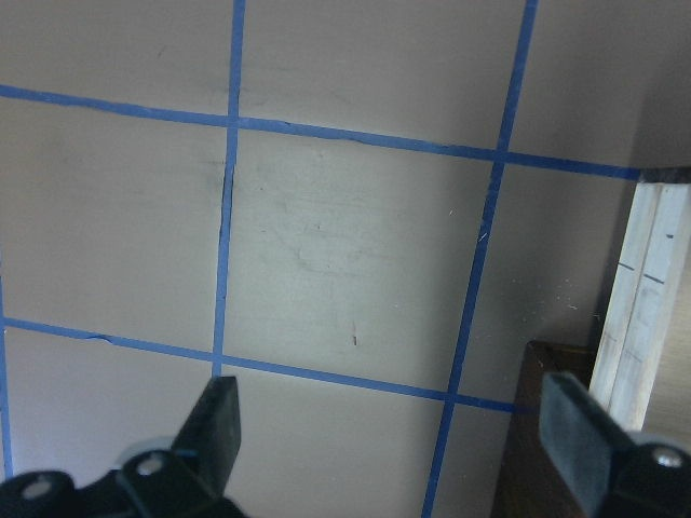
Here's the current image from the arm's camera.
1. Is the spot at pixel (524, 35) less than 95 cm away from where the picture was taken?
yes
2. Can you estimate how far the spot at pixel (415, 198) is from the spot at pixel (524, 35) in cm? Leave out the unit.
15.9
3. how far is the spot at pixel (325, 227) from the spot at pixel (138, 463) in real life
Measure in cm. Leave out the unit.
37.7
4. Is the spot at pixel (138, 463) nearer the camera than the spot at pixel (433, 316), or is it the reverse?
spot at pixel (138, 463)
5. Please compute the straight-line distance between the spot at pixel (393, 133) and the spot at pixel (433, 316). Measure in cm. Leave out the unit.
17.4
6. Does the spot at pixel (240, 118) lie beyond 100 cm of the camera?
no
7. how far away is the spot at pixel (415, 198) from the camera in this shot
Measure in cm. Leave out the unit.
45.3
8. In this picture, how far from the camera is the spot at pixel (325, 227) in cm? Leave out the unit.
46.8
